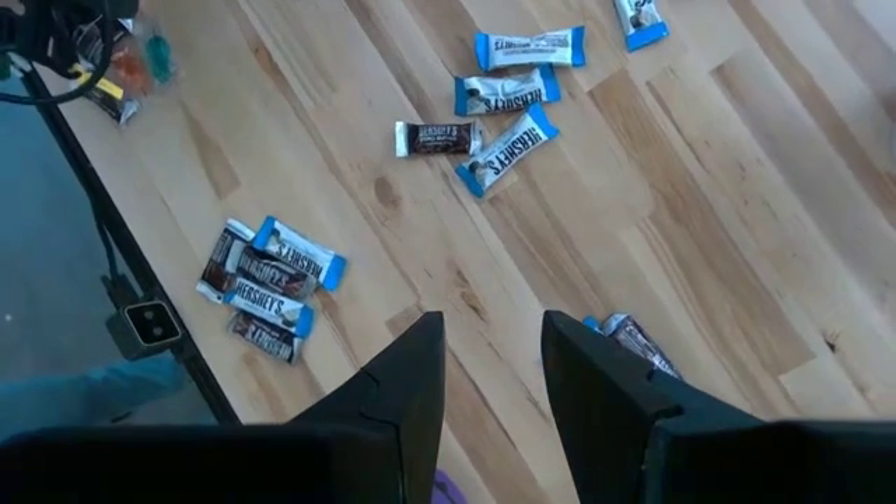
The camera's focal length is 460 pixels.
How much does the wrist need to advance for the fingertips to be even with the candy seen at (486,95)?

Approximately 31.5 cm.

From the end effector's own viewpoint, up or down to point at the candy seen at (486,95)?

In the picture, up.

